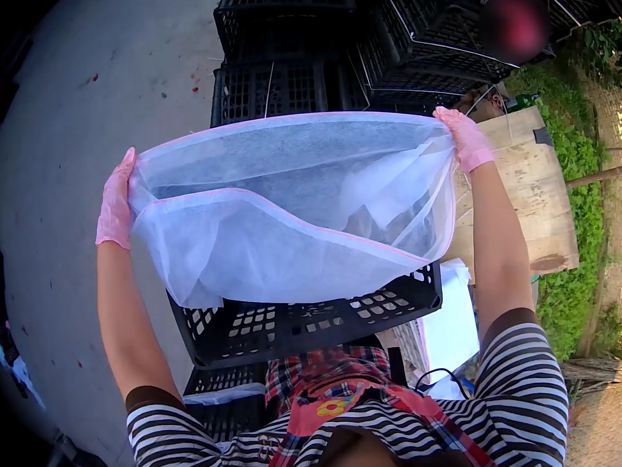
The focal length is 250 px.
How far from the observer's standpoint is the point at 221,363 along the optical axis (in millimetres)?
361

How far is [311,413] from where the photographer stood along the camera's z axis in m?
0.25

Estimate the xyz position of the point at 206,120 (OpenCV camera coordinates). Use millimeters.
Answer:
(-566, -593, 1132)

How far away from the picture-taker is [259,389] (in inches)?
26.47

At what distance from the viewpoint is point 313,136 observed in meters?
0.36

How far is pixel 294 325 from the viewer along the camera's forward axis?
45.9 cm

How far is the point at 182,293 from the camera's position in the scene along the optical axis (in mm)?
352

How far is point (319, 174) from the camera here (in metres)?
0.44

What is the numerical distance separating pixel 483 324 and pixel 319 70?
3.357 feet

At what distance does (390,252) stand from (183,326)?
1.168ft

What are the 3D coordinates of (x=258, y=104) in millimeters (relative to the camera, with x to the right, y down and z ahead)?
(-213, -499, 856)

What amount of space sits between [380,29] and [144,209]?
0.82 meters

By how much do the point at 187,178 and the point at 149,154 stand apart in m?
0.09

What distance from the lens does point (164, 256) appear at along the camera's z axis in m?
0.33

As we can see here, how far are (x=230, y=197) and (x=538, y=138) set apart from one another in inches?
48.97

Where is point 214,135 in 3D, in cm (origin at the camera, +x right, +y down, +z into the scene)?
(-15.3, -15.2, 34.6)

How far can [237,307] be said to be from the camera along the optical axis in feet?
2.05

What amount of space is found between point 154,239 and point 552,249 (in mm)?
1347
